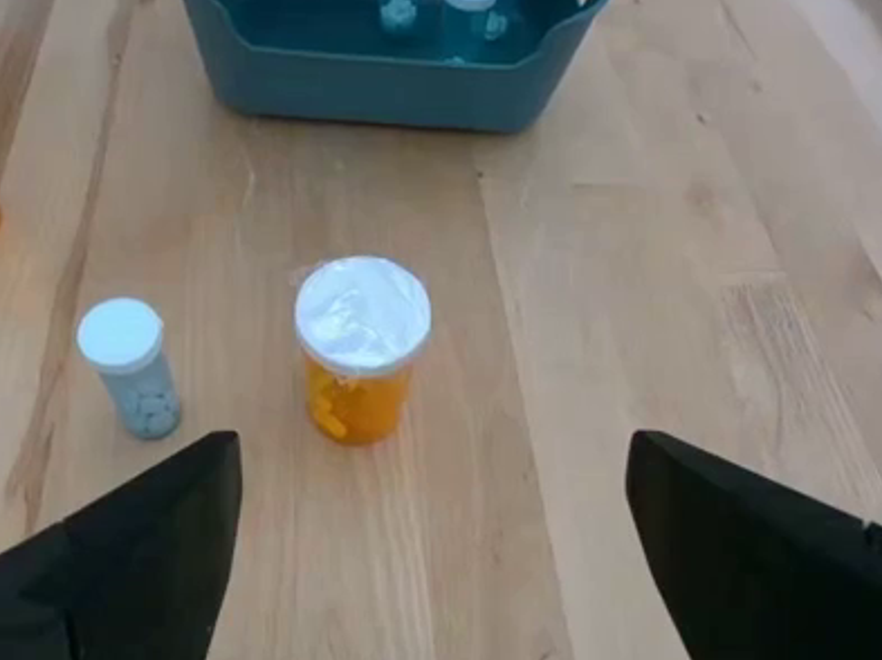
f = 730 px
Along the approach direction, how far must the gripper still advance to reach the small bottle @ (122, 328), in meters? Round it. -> roughly 0.12m
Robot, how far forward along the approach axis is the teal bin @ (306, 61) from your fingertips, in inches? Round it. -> roughly 10in
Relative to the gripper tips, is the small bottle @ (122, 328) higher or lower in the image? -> higher
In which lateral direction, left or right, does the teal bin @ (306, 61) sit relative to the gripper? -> left
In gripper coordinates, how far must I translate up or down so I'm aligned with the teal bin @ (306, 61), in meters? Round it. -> 0.06m up
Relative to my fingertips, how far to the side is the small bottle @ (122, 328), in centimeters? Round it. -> 9cm left
